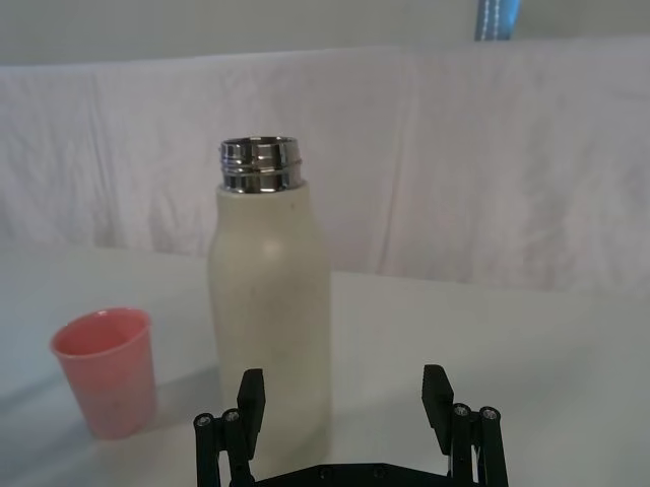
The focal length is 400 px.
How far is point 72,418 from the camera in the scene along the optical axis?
330 millimetres

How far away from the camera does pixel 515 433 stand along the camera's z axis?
0.302 metres

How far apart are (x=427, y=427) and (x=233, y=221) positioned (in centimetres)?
22.8

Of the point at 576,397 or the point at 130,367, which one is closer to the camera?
the point at 130,367

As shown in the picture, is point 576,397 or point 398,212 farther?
point 398,212

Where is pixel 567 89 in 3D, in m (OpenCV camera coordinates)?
(0.299, -0.200, 0.495)

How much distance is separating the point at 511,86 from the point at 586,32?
284mm

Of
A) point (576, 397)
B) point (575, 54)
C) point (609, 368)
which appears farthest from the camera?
point (575, 54)

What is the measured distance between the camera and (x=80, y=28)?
90.7cm

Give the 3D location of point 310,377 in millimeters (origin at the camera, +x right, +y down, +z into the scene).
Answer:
(-10, 73, 226)

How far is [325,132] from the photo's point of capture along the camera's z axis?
0.587m

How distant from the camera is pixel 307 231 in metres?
0.204

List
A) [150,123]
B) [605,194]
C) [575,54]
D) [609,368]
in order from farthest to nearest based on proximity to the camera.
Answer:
[150,123], [605,194], [575,54], [609,368]

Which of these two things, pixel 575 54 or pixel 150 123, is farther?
pixel 150 123

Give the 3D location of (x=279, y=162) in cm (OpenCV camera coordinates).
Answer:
(-2.3, -4.1, 18.9)

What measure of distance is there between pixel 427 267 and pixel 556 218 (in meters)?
0.189

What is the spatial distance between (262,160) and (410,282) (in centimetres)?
40.3

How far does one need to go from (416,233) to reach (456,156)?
4.87 inches

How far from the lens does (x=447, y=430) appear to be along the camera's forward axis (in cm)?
14.9

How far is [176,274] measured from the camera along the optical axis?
1.962 ft

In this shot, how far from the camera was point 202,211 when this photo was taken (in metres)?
0.697

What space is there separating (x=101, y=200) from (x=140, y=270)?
233 mm

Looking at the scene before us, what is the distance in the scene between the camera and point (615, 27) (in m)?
0.642
